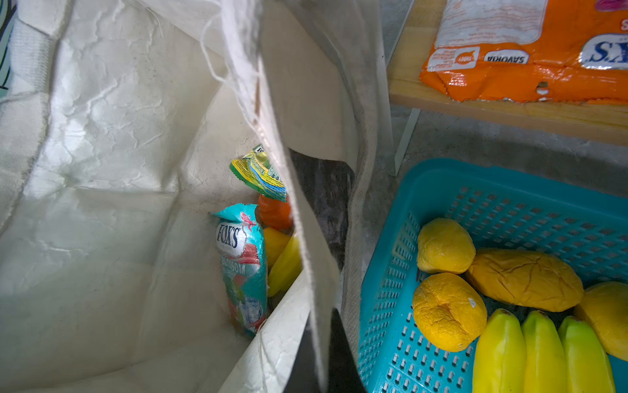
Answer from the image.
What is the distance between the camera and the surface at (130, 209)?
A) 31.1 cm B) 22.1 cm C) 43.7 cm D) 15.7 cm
B) 22.1 cm
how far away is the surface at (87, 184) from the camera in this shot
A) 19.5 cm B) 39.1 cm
A) 19.5 cm
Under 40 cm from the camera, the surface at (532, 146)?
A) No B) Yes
B) Yes
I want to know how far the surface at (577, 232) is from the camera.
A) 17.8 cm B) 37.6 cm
A) 17.8 cm
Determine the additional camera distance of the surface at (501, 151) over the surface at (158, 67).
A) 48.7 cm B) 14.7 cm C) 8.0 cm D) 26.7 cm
C) 8.0 cm
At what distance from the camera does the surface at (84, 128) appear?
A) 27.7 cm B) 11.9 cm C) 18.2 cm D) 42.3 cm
C) 18.2 cm
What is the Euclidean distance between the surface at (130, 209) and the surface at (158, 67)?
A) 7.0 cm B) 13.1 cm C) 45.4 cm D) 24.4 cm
B) 13.1 cm
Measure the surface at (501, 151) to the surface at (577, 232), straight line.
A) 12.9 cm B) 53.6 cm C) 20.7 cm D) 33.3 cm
A) 12.9 cm
